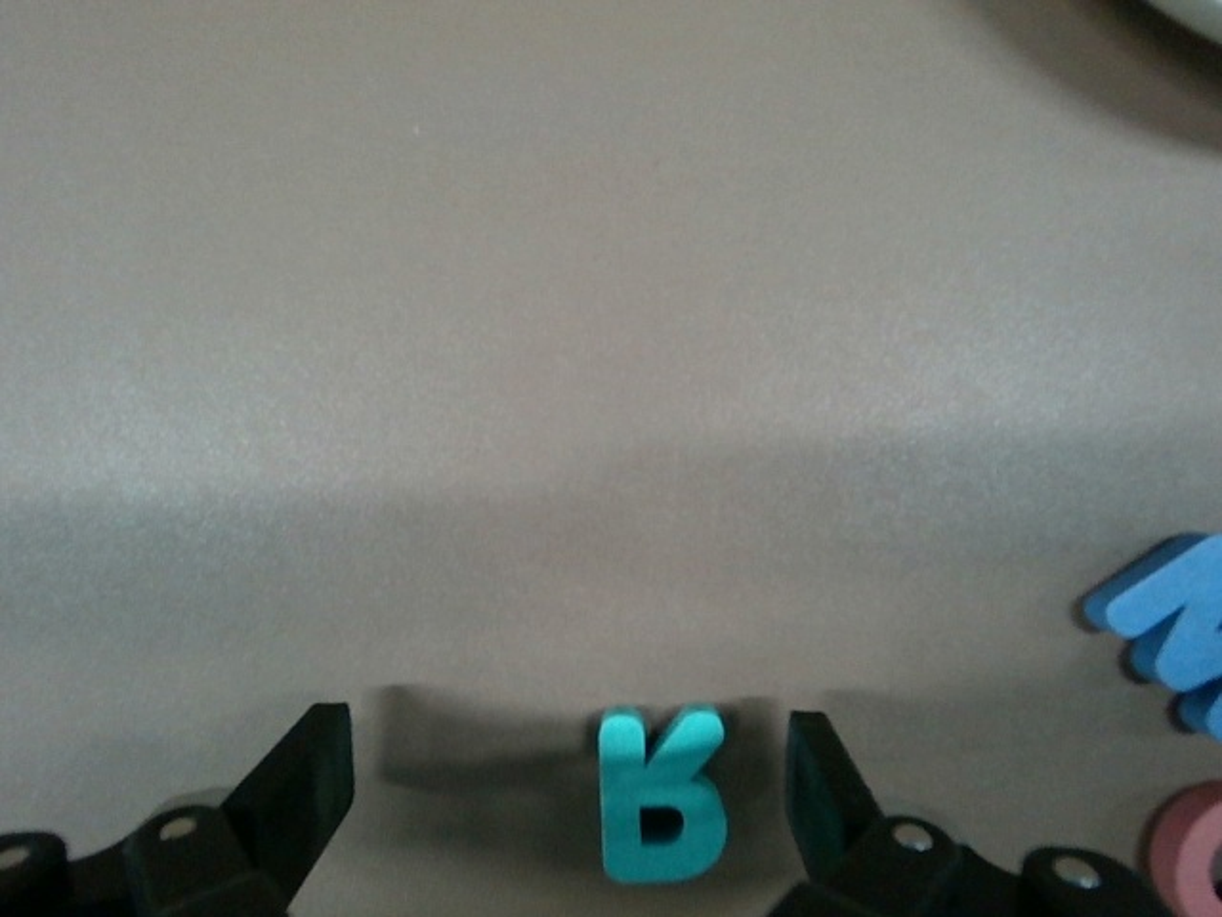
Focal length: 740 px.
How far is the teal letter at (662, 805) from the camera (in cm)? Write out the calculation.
Real size ≈ 2.9 cm
Opposite edges: (660, 738), (666, 881)
Size in the image = √((666 − 660)² + (881 − 738)²) = 143 px
Depth = focal length × real size ÷ size in the image = 740 × 2.9 ÷ 143 = 15.0 cm
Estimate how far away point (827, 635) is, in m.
0.158
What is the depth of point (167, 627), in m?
0.156
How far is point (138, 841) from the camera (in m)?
0.101
